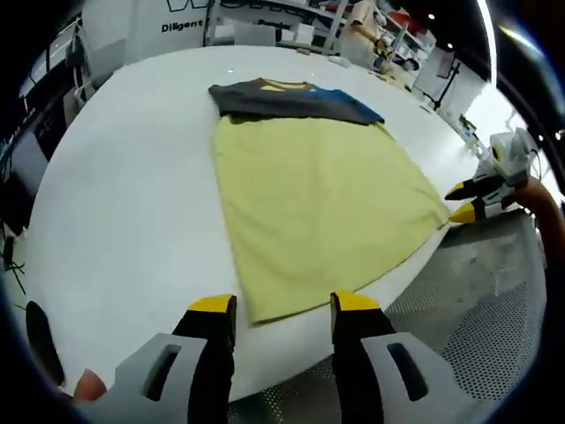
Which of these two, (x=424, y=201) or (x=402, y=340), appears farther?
(x=424, y=201)

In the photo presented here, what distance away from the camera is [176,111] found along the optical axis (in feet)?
0.770

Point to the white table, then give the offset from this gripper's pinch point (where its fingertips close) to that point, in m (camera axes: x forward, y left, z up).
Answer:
[132, 194], offset (0.022, 0.158, 0.068)

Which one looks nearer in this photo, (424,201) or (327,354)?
(327,354)

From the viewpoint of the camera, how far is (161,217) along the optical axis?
0.144m

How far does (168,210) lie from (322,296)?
0.156 metres

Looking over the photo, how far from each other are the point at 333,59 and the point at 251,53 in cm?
56.1

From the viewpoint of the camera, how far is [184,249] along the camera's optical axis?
135 mm

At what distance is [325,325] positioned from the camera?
128 millimetres

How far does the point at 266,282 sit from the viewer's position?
13.7 centimetres

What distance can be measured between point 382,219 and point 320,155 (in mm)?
112

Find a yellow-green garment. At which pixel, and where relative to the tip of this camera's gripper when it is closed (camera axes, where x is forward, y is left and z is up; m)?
[318,203], offset (0.066, -0.035, 0.059)

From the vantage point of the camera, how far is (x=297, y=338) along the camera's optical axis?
0.118 meters

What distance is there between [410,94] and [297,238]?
5.849ft

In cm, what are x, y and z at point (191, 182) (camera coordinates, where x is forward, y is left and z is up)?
(17.0, 9.6, 3.0)

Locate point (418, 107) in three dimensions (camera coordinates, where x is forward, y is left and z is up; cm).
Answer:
(82.2, -82.4, 65.5)

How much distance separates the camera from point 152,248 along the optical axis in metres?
0.127

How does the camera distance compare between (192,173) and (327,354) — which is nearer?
(327,354)

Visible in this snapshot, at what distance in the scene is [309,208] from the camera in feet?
0.604
